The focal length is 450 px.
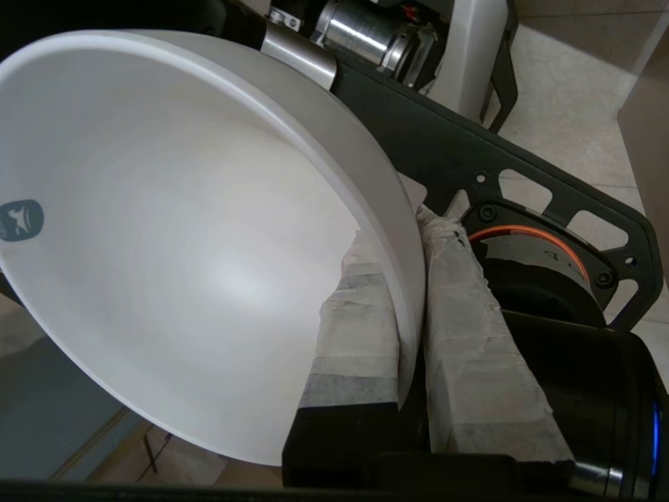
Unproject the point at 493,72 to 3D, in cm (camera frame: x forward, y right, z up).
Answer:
(71.0, 26.1, 29.1)

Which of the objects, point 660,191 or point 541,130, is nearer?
point 660,191

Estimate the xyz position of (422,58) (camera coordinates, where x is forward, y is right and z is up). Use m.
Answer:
(0.776, 0.156, 0.337)

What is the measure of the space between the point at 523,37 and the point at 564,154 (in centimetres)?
25.5

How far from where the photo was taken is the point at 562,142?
35.77 inches

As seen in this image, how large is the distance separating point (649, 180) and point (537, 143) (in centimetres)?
40.9

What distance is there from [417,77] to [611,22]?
0.370m

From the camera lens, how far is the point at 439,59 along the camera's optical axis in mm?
774

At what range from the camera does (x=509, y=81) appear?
0.713 m

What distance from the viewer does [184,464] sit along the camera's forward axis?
6.928 ft

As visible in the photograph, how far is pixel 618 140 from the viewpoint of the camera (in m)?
0.856

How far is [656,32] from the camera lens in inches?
29.37

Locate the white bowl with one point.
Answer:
(166, 236)

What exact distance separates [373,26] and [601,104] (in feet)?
1.565

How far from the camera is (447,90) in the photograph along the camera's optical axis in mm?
730

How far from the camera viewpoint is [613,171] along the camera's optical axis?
0.889m
